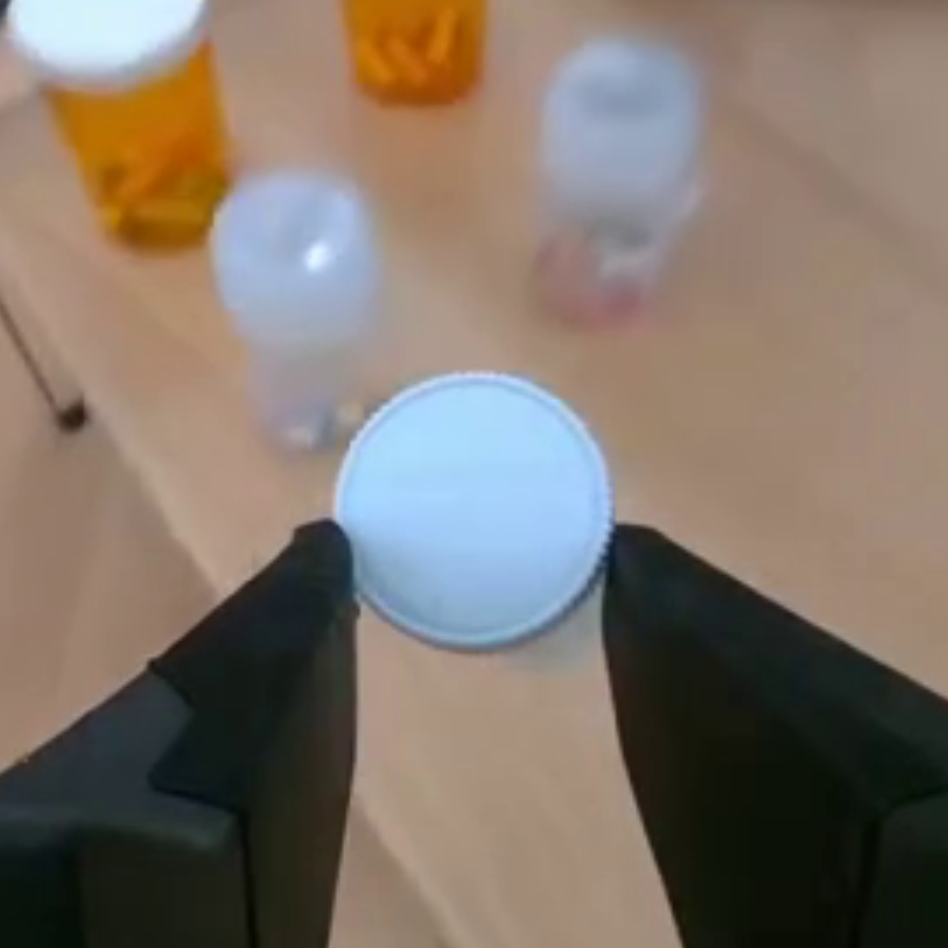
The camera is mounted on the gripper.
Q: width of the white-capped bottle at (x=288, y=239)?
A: Looks like 2.8 cm.
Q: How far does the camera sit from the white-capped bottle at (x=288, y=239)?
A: Looks like 21.7 cm.
